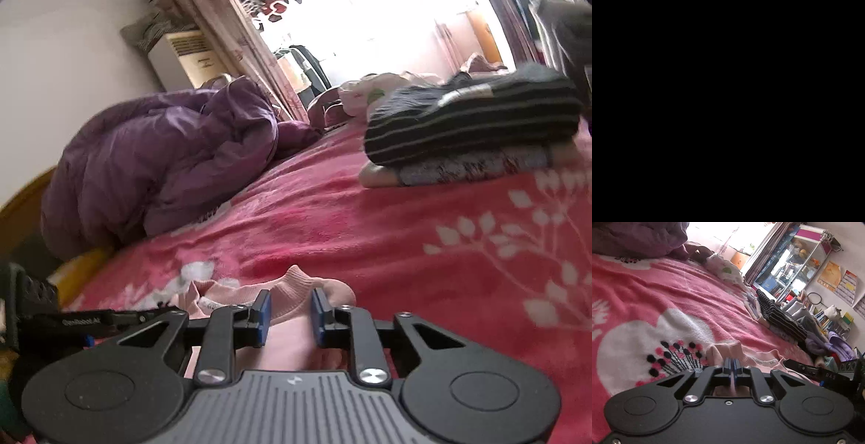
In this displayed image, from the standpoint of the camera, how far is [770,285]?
1.848 m

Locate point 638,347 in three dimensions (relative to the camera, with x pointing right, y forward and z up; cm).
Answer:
(-9.2, 10.3, -1.6)

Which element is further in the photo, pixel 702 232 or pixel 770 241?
pixel 702 232

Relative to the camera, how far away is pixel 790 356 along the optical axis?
0.321 meters

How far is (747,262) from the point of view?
6.520ft

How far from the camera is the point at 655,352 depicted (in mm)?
114

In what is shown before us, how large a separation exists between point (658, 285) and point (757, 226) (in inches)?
140.89

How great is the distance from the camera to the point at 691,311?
0.680 ft

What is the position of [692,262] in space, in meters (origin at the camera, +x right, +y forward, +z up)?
(-0.187, 0.558, 0.352)

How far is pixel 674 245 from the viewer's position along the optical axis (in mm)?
367

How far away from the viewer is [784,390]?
0.213 ft

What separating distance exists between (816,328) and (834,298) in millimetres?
1309

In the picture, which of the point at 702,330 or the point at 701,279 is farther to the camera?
the point at 701,279

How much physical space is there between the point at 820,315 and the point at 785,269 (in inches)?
36.33

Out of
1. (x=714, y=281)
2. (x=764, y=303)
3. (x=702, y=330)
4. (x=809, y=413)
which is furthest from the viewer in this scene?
(x=714, y=281)

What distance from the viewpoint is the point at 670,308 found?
0.176 metres

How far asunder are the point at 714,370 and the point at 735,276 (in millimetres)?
582

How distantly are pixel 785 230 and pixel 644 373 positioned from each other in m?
2.503

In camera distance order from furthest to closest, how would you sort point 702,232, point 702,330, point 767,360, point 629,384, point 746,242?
1. point 746,242
2. point 702,232
3. point 767,360
4. point 702,330
5. point 629,384

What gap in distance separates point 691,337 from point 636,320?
0.076m

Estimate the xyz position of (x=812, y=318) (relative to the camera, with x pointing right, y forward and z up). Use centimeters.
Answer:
(38.4, 49.1, 6.2)

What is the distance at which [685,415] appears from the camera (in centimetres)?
4.7

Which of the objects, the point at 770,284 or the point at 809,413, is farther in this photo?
the point at 770,284
